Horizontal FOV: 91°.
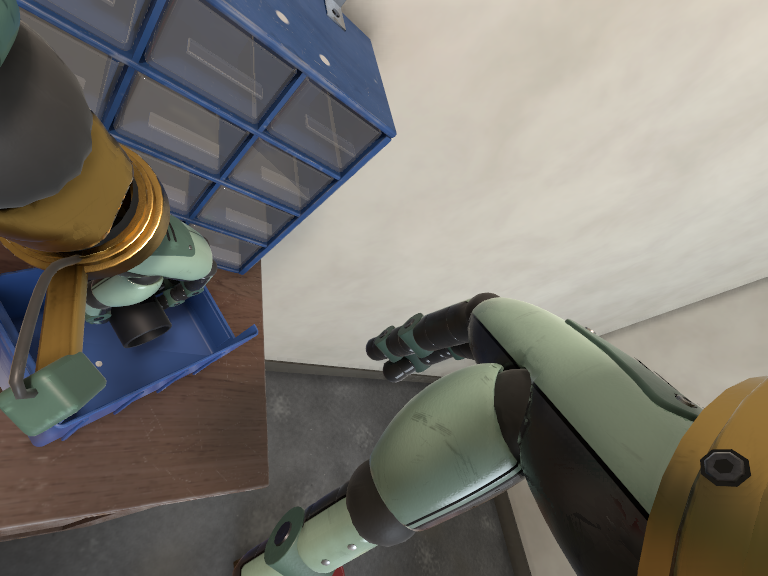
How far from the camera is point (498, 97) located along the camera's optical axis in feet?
1.762

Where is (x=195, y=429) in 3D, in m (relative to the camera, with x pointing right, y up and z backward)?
(-0.200, -0.150, -0.399)

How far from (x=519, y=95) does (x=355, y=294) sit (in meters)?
0.611

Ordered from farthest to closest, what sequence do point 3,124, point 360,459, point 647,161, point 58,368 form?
1. point 360,459
2. point 647,161
3. point 58,368
4. point 3,124

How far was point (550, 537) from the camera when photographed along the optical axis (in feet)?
6.051

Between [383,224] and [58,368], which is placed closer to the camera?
[58,368]

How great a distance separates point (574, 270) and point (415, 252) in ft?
1.828

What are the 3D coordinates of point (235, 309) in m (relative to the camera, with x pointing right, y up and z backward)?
(-0.196, -0.028, -0.497)

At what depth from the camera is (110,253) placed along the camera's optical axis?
163mm

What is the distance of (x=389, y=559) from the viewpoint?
4.688 ft

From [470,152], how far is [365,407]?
1.323m

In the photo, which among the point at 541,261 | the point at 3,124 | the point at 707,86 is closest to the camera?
the point at 3,124

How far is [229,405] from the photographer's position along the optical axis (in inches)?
17.16

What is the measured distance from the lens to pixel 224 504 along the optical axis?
1110mm

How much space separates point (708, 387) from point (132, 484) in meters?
2.017

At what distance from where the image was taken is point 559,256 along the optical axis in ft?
3.352

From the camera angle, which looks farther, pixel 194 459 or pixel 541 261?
pixel 541 261

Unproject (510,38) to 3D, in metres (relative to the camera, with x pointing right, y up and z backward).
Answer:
(0.156, 0.308, -0.464)

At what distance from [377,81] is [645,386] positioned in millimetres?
401

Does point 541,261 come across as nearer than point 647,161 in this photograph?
No

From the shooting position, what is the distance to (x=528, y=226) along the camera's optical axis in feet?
2.814

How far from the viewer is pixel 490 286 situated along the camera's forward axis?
1115 millimetres
